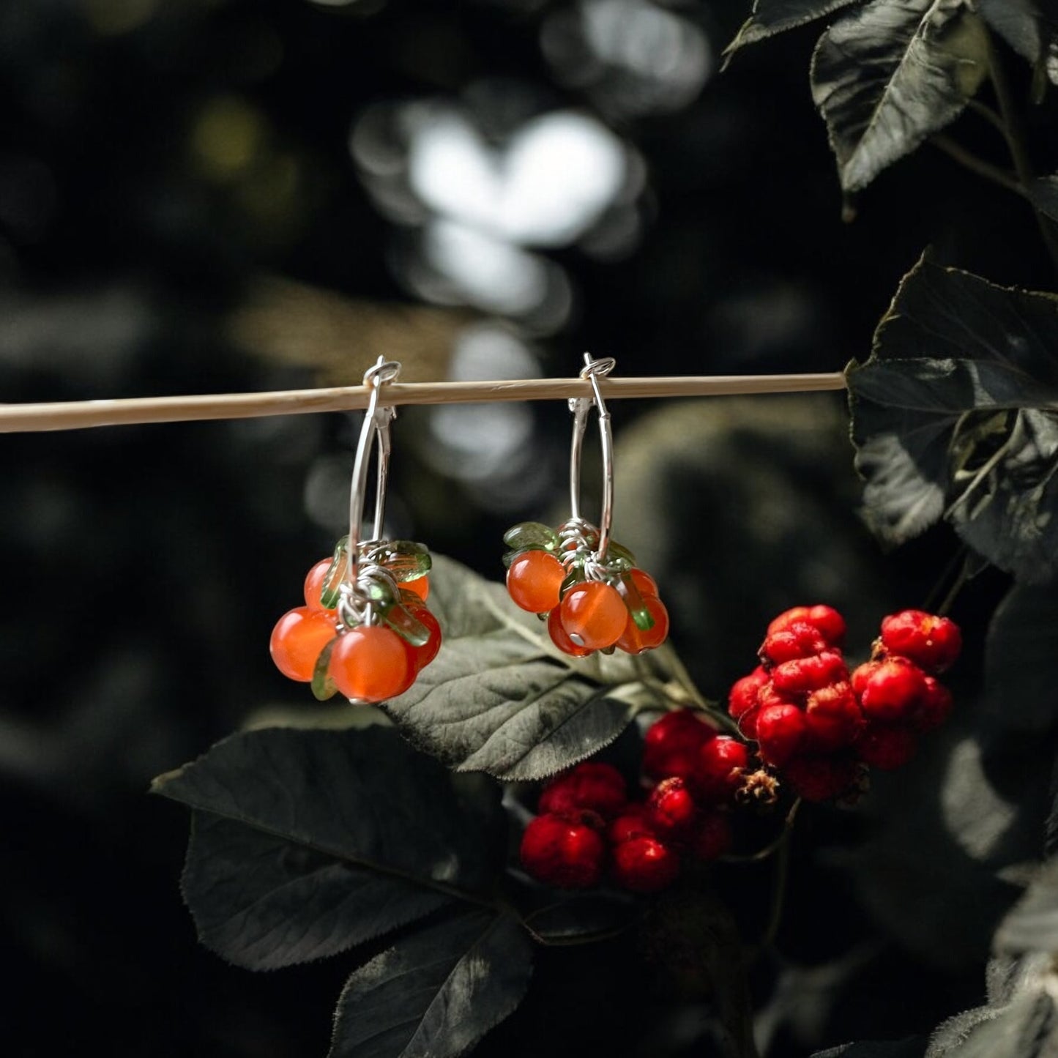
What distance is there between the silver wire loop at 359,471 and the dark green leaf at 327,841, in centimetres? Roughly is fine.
roughly 5 cm

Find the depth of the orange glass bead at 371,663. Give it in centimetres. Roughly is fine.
Around 20 cm.

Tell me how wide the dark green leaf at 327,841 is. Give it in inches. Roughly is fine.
Something like 1 in.

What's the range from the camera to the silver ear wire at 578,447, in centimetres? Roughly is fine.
The camera is 22 cm from the silver ear wire at 578,447.

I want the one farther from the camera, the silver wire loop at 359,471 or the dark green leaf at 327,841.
The dark green leaf.

